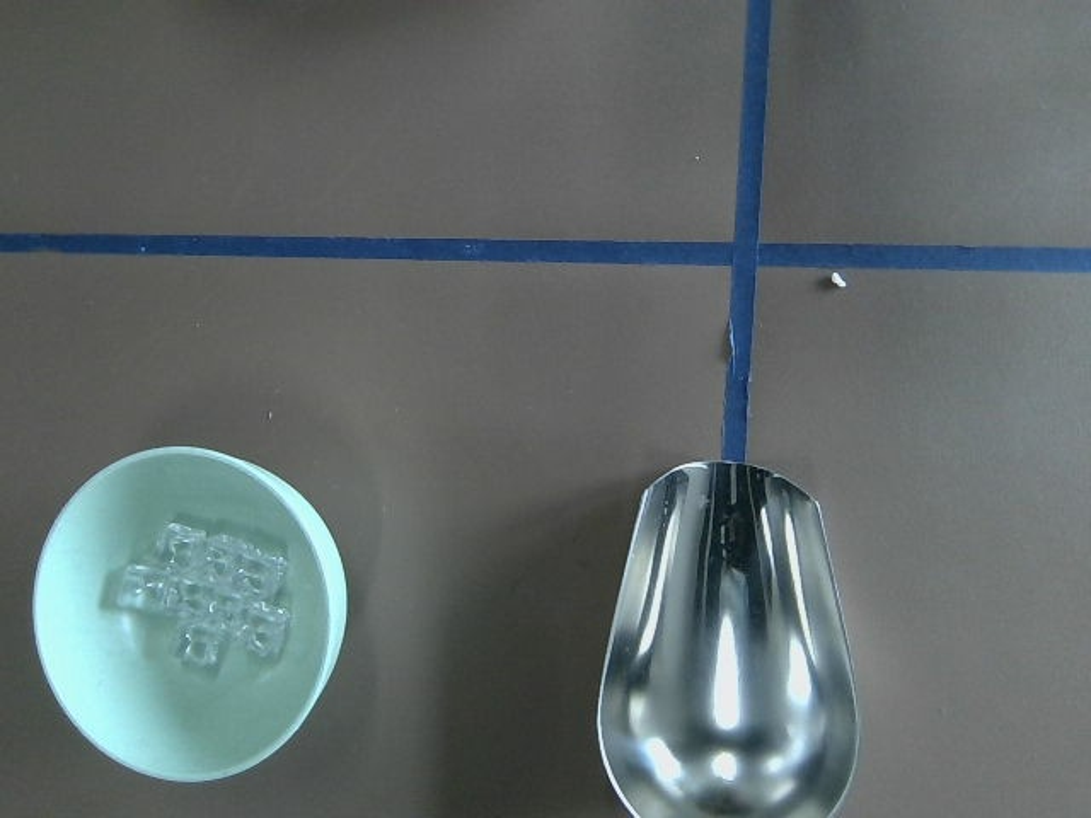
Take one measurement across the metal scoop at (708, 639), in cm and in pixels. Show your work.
Physical size ≈ 9.3 cm
Edges: (609, 639), (846, 639)
Size in pixels = 846 - 609 = 237 px
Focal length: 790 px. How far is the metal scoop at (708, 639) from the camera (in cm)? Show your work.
Depth = focal length · physical size / size in pixels = 790 · 9.3 / 237 = 31.0 cm
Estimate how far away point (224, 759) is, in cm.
32.4
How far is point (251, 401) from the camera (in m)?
0.377
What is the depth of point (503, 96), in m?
0.357
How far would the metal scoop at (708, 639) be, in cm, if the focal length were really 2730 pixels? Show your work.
Depth = focal length · physical size / size in pixels = 2730 · 9.3 / 237 = 107.1 cm
